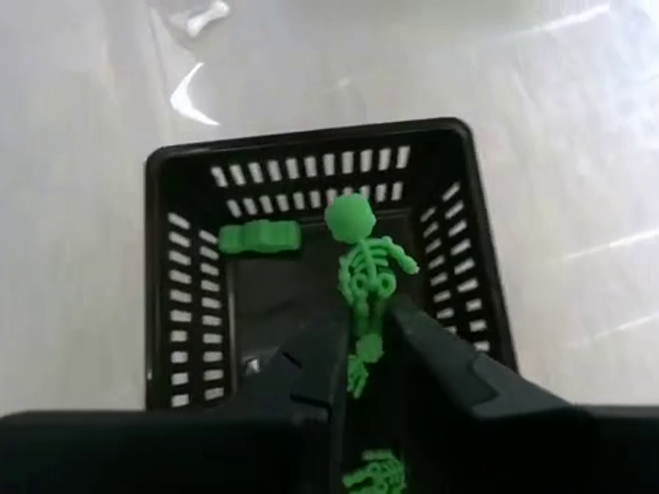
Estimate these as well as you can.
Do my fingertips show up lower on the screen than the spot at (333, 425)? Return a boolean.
False.
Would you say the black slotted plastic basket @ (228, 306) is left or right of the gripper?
Should be left.
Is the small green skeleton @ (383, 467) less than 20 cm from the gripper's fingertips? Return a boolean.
True
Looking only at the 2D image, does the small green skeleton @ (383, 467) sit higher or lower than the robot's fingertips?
In the 2D image, the small green skeleton @ (383, 467) appears lower than the robot's fingertips.
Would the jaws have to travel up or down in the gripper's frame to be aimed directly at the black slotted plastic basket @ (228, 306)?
You'd move down.
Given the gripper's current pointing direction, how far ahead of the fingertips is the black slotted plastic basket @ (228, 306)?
Still 0.070 m.
